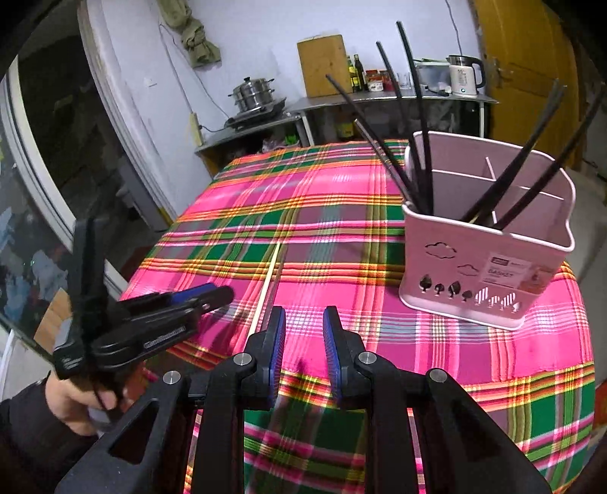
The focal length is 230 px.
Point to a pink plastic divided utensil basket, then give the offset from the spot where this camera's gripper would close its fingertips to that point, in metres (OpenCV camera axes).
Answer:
(482,274), offset (0.137, -0.022, 0.010)

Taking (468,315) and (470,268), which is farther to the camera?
(468,315)

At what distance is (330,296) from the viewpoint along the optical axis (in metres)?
0.245

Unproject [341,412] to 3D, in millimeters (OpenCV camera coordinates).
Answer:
(33, 130, 159)

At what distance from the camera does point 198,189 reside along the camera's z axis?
1.410 metres

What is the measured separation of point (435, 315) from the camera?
19.4 centimetres

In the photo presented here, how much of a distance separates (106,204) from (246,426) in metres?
3.214

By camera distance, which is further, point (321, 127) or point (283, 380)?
point (321, 127)

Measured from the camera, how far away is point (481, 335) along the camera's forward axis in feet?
0.523

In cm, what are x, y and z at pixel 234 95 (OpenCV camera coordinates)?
(-41.3, -99.0, 116.9)

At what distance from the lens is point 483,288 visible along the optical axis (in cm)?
14.7

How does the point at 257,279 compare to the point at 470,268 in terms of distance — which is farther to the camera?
the point at 257,279

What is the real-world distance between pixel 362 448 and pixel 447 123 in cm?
165.6

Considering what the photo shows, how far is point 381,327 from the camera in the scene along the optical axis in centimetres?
20.4

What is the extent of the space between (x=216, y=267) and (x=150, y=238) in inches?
87.28

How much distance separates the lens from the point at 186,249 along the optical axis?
1.316ft

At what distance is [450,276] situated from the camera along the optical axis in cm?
16.1

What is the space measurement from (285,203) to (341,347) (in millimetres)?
338
